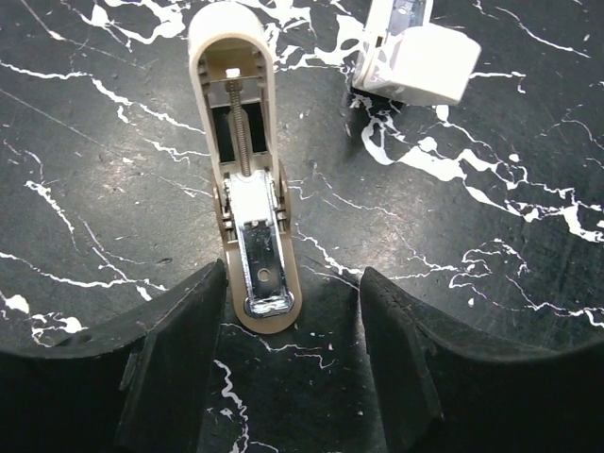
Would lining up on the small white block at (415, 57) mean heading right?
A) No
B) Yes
B)
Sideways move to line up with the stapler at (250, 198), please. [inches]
Left 0.6 in.
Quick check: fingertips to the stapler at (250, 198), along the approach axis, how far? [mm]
14 mm.
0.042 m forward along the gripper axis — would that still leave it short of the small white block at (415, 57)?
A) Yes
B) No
B)
